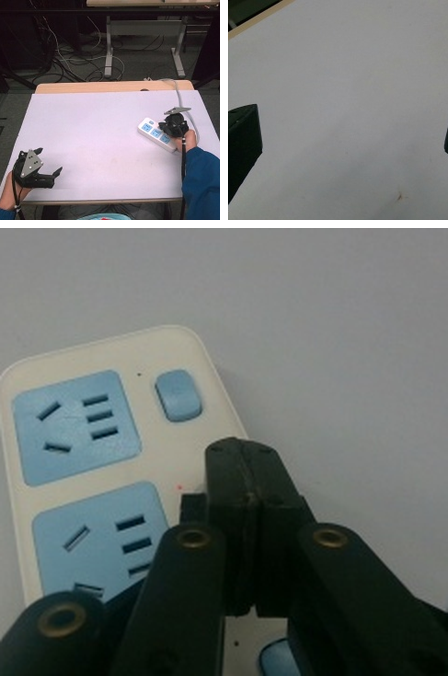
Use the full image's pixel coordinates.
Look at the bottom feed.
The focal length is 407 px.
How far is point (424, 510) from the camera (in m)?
0.142
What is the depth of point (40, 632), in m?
0.055
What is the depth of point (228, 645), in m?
0.081
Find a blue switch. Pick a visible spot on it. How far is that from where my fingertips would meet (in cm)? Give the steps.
Where the fingertips would meet: pixel (232, 475), depth ≈ 11.2 cm
Blue switch: pixel (176, 396), depth ≈ 12.7 cm
Forward = object depth - fingertip depth = 12.7 - 11.2 = 1.5 cm
Right of the fingertips ≈ -1.6 cm
Down from the fingertips ≈ -2.4 cm
Total distance = √(forward² + right² + down²) = √(1.5² + (-1.6)² + (-2.4)²) = 3.3 cm
